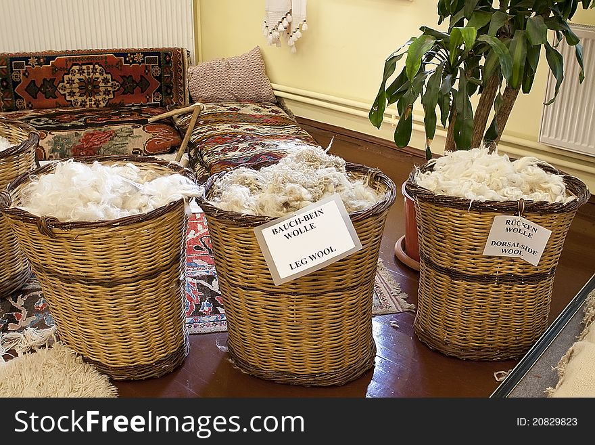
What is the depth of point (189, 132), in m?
2.781
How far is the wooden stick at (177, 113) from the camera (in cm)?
318.8
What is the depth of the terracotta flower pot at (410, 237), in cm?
226.8
